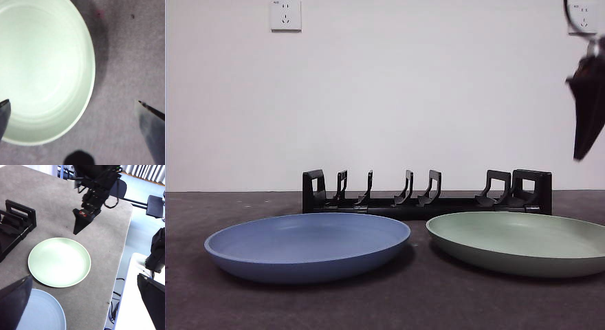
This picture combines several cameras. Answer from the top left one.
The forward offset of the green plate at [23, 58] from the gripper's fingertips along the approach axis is 117 mm.
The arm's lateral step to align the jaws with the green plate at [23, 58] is 72 mm left.
